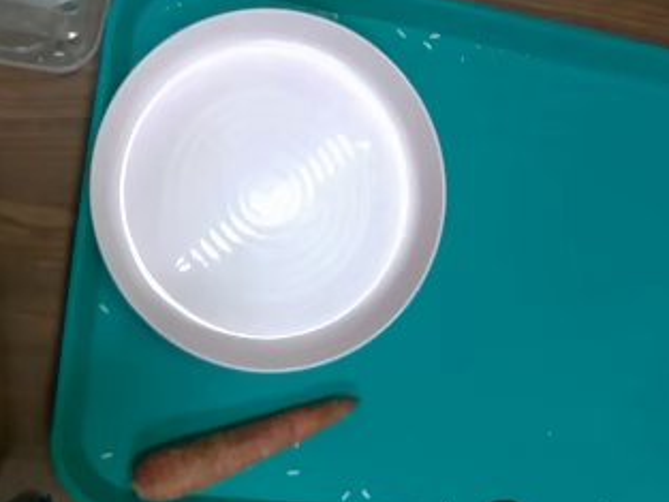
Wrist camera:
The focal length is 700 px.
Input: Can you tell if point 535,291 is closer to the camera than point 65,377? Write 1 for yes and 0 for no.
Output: 0
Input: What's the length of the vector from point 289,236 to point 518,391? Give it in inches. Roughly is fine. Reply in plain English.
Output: A string stretched from point 289,236 to point 518,391 would measure 7 inches.
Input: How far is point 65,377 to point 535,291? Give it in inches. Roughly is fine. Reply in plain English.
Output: Going straight from point 65,377 to point 535,291 covers 11 inches.
